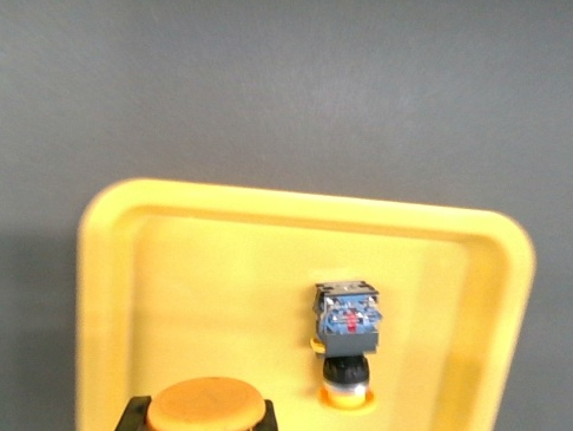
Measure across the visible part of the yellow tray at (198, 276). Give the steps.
Real size ~ 26.8 cm
Edge pixels: (77, 286), (507, 371)
Size in the image = sqrt((507 - 77)**2 + (371 - 286)**2) = 438 px
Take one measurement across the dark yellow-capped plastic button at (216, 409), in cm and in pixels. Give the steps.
Real size ~ 3.6 cm
Edge pixels: (147, 417), (264, 405)
Size in the image = sqrt((264 - 147)**2 + (417 - 405)**2) = 118 px
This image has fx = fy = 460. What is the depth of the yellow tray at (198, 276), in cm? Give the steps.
Distance = focal length * real size / size in the image = 460 * 26.8 / 438 = 28.1 cm
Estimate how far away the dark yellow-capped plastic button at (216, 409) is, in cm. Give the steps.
Distance = focal length * real size / size in the image = 460 * 3.6 / 118 = 14.0 cm
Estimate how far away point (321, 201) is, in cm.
25.8
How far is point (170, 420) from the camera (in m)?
0.131
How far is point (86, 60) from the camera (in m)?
0.262
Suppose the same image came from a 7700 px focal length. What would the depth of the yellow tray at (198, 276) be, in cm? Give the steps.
Distance = focal length * real size / size in the image = 7700 * 26.8 / 438 = 471.1 cm
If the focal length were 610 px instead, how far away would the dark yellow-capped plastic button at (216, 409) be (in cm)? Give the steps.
Distance = focal length * real size / size in the image = 610 * 3.6 / 118 = 18.6 cm
